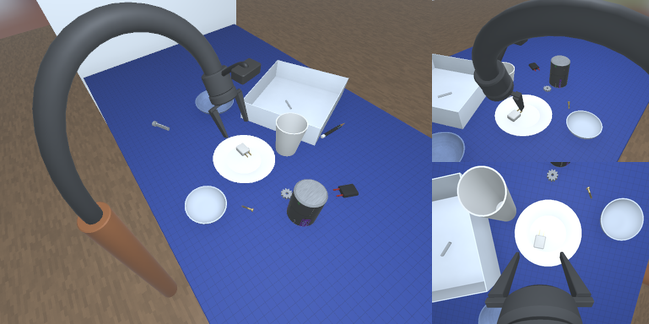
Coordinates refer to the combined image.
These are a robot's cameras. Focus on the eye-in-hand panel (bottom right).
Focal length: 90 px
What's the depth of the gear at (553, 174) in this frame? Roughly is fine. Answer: Around 26cm
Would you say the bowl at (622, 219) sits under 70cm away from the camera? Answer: Yes
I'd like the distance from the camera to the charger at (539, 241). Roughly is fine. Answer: Around 25cm
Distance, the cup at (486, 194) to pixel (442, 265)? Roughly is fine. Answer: Around 25cm
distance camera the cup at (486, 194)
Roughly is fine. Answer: Around 22cm
